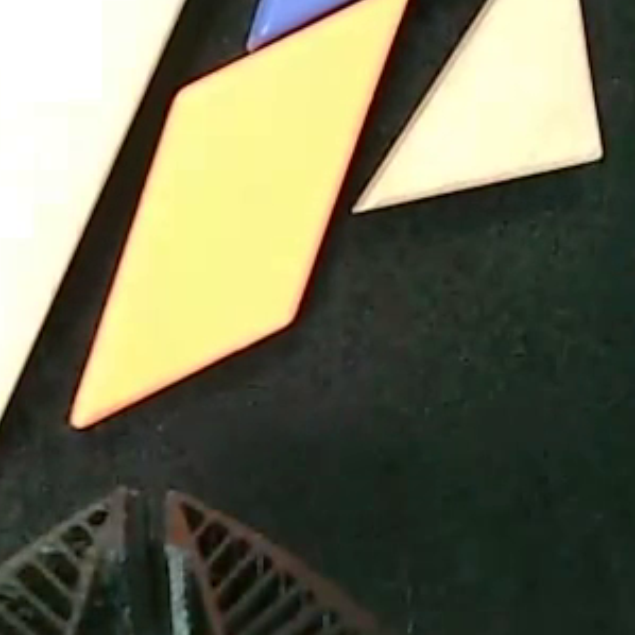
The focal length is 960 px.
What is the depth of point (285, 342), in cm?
14.7
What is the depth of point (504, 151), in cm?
14.1
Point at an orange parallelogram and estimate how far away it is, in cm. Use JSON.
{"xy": [238, 198], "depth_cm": 13.8}
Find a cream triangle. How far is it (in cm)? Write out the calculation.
Location: (504, 98)
Opposite edges: (455, 52), (601, 146)
Apparent size = sqrt((601 - 455)^2 + (146 - 52)^2) = 174 px
Actual size: about 2.6 cm
Depth = focal length * actual size / apparent size = 960 * 2.6 / 174 = 14.3 cm
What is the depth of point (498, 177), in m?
0.142
